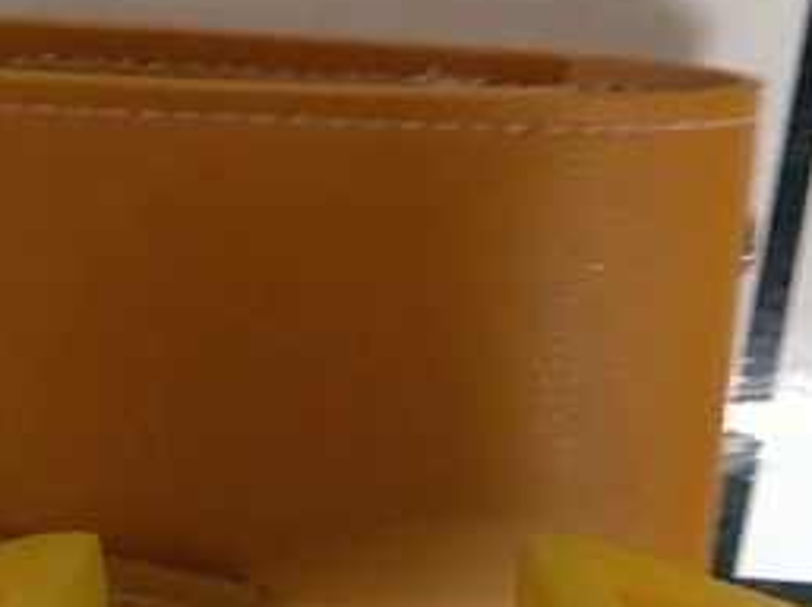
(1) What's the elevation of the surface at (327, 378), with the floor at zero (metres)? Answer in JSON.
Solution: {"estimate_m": 0.026}
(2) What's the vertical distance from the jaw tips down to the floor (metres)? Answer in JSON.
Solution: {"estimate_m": 0.035}
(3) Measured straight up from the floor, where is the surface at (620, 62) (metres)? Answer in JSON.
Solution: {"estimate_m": 0.000}
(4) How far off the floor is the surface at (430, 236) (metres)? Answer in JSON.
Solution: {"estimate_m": 0.025}
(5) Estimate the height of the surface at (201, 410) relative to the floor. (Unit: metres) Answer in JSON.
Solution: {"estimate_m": 0.026}
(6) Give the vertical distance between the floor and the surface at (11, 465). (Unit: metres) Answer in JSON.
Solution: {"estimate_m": 0.025}
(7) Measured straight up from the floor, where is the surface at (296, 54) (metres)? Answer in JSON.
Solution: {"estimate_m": 0.000}
